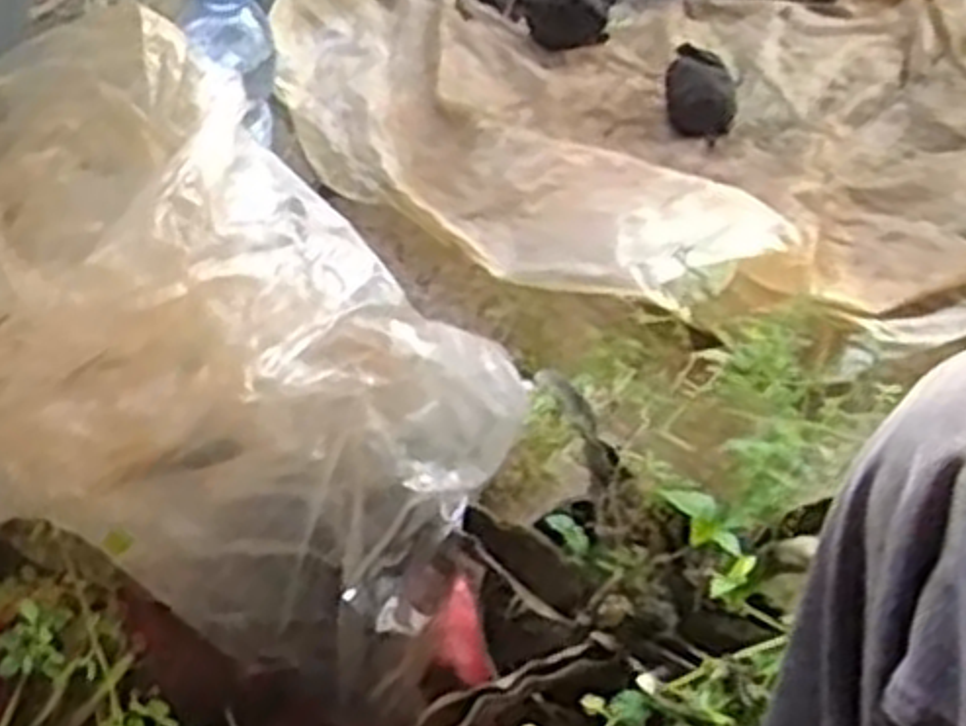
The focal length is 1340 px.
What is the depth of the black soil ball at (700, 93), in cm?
99.6
